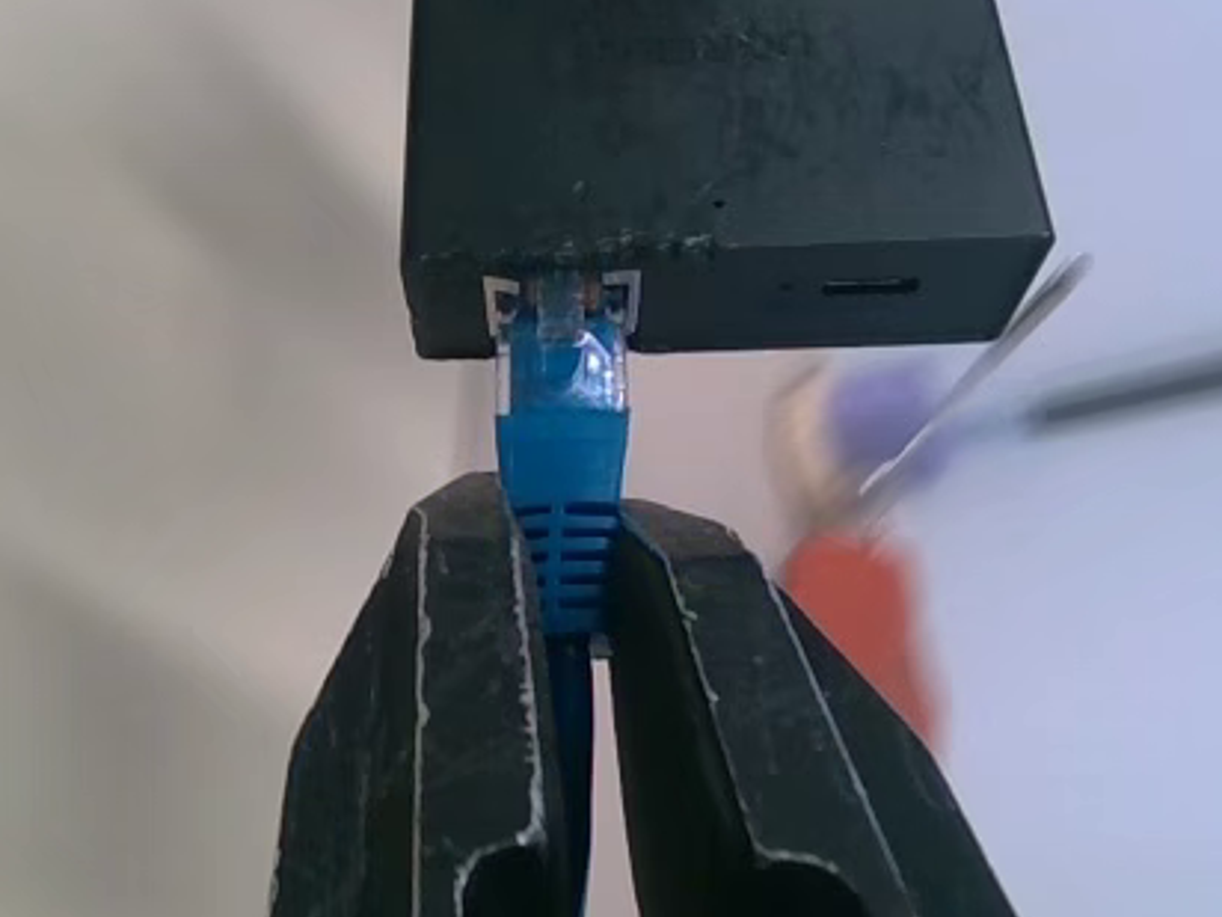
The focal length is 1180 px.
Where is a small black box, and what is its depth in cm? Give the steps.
Pixel: (745, 96)
Opposite edges: (406, 141), (1019, 104)
Size in pixels = sqrt((1019 - 406)**2 + (141 - 104)**2) = 614 px
Real size ~ 5.9 cm
Distance from the camera = focal length * real size / size in pixels = 1180 * 5.9 / 614 = 11.3 cm
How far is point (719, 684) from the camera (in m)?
0.068
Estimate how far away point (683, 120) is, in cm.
11.2
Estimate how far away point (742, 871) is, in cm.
6.0
